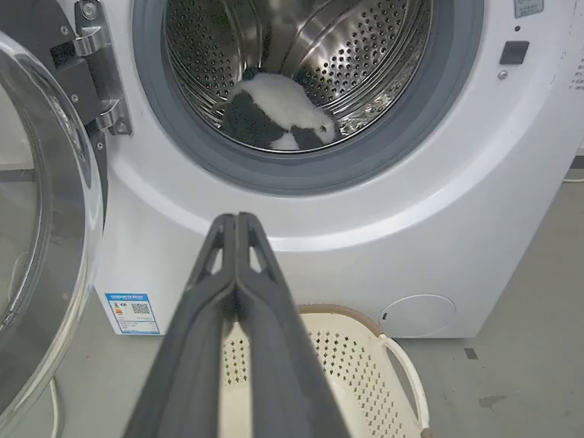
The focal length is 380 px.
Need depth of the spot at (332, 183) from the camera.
The distance from the camera to the spot at (332, 183) is 466 millimetres.

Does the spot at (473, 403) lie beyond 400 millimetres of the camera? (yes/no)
yes

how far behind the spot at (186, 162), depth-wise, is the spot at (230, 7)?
Along the optical axis, the spot at (230, 7) is offset behind the spot at (186, 162) by 215 millimetres.

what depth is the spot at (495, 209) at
The camera sees the spot at (495, 209) at a depth of 477 millimetres.

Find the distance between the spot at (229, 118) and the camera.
The image puts the spot at (229, 118) at a depth of 618 millimetres.

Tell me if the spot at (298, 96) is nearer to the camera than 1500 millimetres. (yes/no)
yes

